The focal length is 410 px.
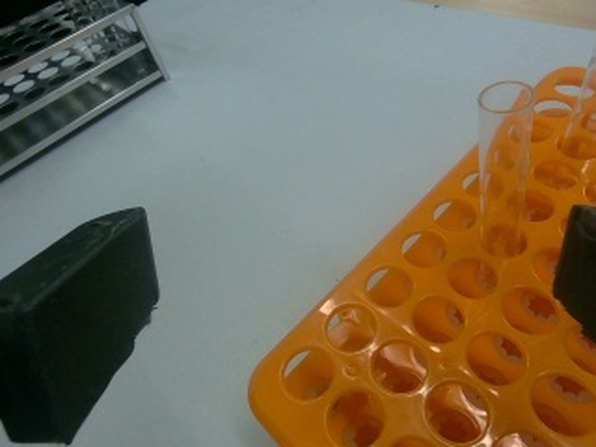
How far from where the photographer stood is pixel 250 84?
37.4cm

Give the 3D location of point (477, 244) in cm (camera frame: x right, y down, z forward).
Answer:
(7.3, 0.9, 15.9)

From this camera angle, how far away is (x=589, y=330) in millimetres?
74

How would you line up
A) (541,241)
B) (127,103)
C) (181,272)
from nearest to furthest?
1. (541,241)
2. (181,272)
3. (127,103)

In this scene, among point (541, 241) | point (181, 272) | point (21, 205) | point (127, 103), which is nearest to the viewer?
point (541, 241)

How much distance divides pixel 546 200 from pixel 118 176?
29.6 cm

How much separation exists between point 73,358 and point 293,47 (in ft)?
1.296

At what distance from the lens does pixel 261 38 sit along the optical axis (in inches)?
17.01

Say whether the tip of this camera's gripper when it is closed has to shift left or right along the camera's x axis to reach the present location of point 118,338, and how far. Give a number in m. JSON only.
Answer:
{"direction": "left", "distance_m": 0.049}

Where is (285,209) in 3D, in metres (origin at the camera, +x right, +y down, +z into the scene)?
(-0.007, -0.009, 0.263)

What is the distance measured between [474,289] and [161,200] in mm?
225

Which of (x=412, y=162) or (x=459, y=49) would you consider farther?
(x=459, y=49)

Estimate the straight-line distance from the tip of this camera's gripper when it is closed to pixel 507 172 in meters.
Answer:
0.057

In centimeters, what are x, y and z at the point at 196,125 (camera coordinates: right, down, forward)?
(-8.5, -8.3, 34.9)

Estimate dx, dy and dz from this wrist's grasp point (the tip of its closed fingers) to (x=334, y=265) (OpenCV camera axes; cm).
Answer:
(0.4, 1.5, 11.6)

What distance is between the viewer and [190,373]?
0.672 ft

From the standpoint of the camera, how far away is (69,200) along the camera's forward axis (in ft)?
1.050

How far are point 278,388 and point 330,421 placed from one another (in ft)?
0.070

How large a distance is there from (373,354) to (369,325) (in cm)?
1.2

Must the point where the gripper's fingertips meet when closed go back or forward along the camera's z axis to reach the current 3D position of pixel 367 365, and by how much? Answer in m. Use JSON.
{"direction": "forward", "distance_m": 0.026}

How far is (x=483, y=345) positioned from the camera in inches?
5.29

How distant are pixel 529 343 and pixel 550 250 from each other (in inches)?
1.66

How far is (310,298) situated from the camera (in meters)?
0.216

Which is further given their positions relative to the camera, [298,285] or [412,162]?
[412,162]

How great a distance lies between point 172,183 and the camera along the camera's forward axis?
306 mm

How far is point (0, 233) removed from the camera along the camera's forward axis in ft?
1.022
